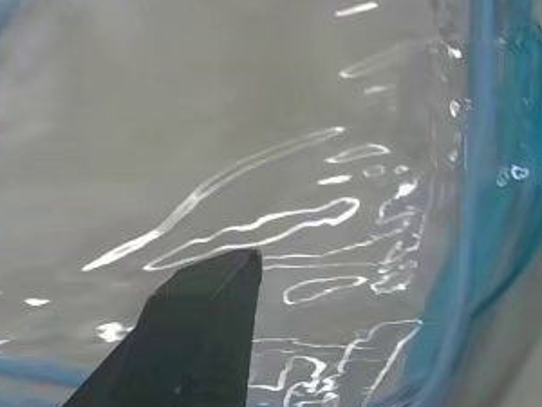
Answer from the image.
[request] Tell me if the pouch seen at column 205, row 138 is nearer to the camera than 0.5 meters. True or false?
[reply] True
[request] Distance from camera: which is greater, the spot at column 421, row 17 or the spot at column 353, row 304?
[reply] The spot at column 421, row 17
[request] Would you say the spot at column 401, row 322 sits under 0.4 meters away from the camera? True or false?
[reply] True
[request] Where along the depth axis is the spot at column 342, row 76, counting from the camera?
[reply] 0.270 meters
